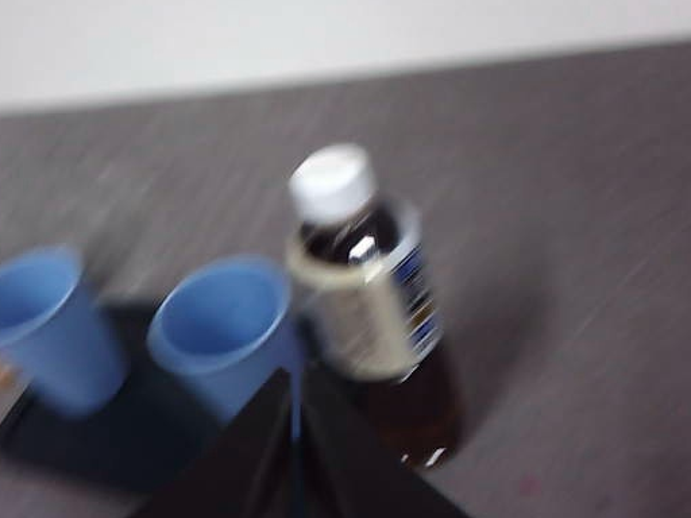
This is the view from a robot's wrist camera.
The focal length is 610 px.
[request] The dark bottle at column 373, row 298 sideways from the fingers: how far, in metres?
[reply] right: 0.034 m
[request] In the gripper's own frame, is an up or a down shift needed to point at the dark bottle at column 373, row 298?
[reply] down
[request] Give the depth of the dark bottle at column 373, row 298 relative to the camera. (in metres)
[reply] 0.261 m
